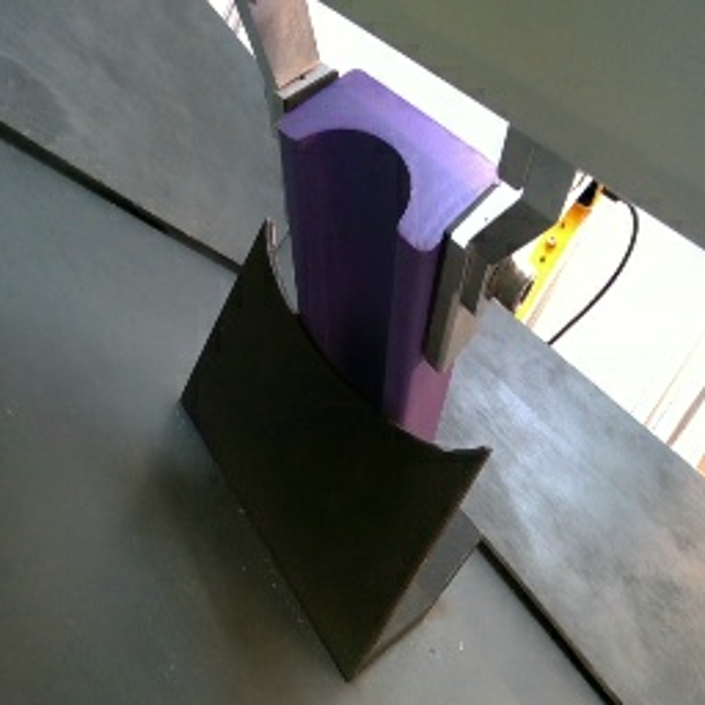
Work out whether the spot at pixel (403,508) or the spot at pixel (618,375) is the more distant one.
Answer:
spot at pixel (618,375)
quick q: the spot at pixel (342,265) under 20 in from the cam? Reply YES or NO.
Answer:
YES.
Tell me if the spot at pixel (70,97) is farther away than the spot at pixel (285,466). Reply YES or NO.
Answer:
YES.
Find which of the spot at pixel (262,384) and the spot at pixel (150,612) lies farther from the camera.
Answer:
spot at pixel (262,384)
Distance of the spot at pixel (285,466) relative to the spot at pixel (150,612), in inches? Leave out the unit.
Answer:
2.5
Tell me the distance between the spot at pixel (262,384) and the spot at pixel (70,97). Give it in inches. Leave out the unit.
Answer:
10.6
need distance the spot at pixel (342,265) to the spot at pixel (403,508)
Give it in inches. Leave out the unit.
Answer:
2.8
